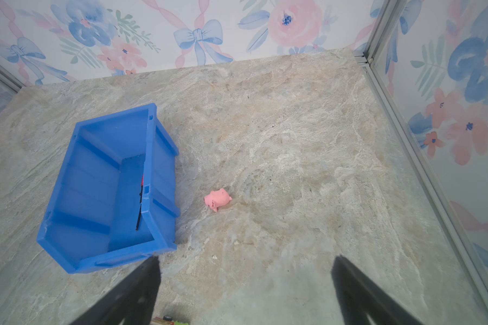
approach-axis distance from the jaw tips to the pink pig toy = 21 centimeters.
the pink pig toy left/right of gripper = Left.
